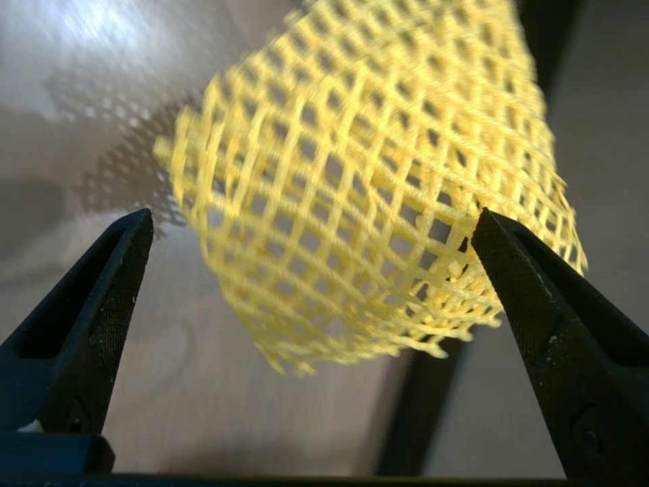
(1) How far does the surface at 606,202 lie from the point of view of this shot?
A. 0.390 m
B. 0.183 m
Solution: A
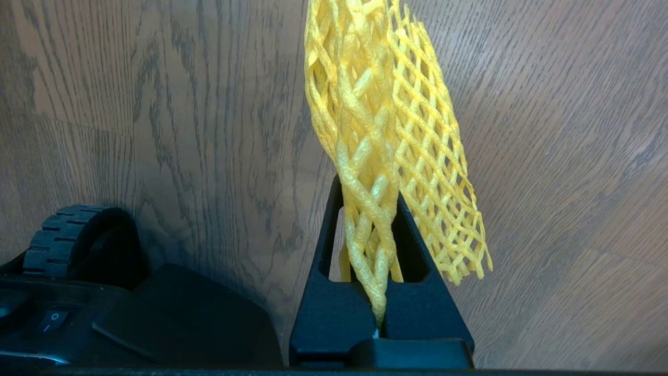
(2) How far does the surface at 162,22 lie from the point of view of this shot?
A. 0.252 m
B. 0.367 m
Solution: B
